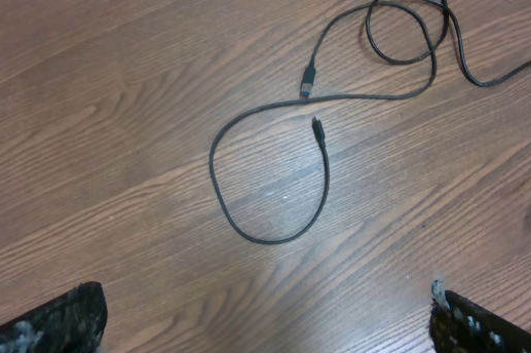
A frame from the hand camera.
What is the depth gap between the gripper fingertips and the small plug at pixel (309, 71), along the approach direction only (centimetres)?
approximately 38.2 cm

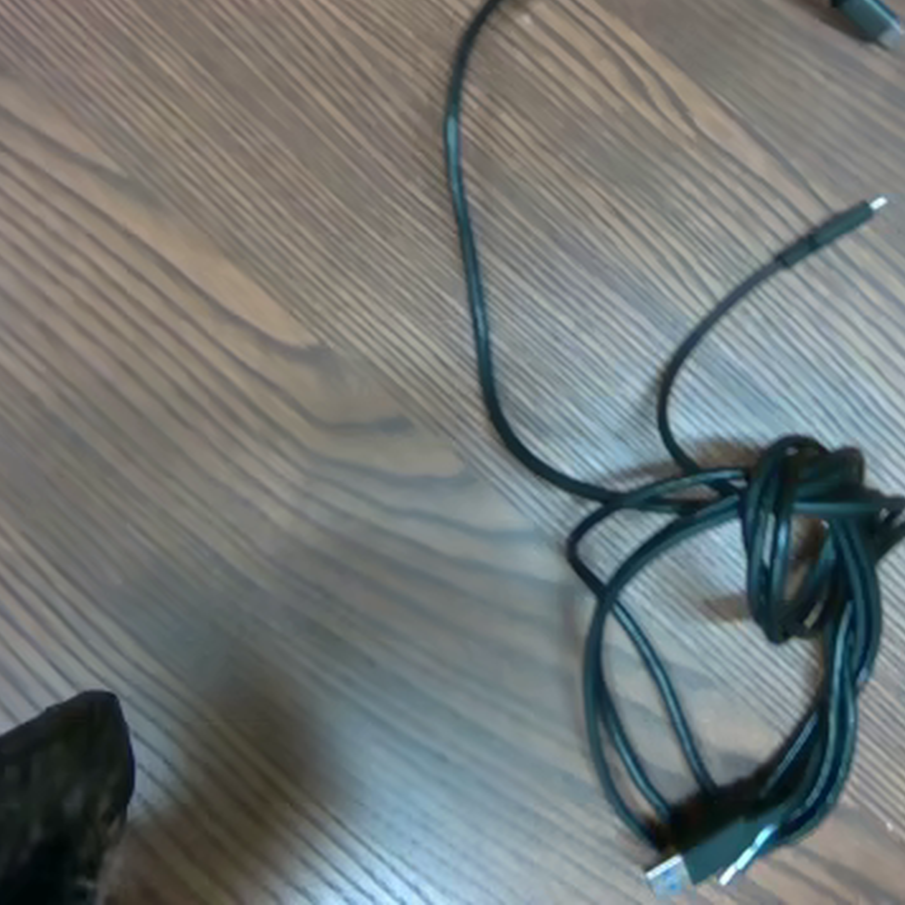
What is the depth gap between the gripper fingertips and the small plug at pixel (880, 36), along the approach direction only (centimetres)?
approximately 26.9 cm

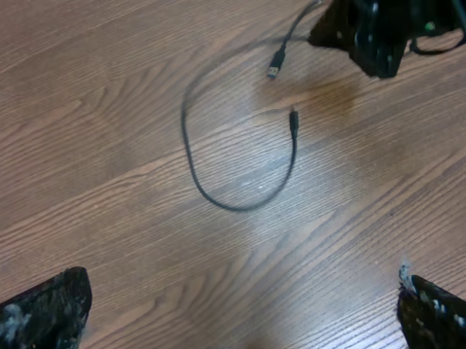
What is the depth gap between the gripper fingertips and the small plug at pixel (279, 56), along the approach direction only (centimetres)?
approximately 39.7 cm

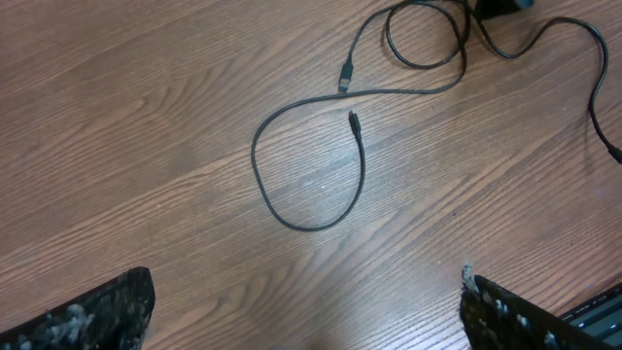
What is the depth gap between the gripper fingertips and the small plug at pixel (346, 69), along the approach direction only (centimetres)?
approximately 37.9 cm

